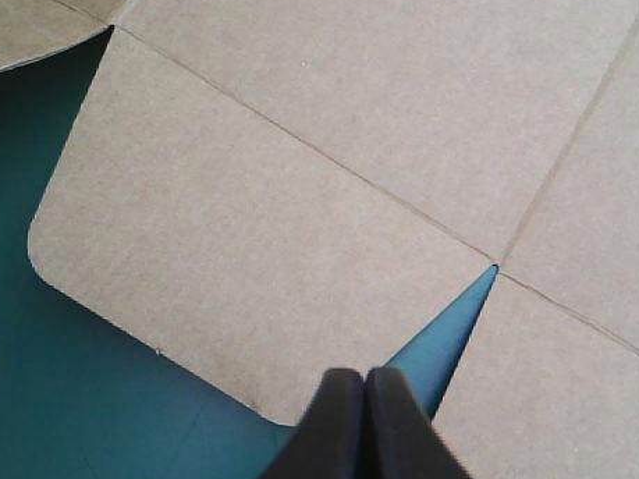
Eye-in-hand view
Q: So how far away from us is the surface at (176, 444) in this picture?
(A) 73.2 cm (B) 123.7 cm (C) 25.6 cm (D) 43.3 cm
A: C
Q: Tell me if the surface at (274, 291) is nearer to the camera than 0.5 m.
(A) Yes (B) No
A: A
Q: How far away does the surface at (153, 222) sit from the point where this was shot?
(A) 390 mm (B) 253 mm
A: B
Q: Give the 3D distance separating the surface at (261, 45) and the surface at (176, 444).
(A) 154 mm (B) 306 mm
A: A
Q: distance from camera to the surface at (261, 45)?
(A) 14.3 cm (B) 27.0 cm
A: B
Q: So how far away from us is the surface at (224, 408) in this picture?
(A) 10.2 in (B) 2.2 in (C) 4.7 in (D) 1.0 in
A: A
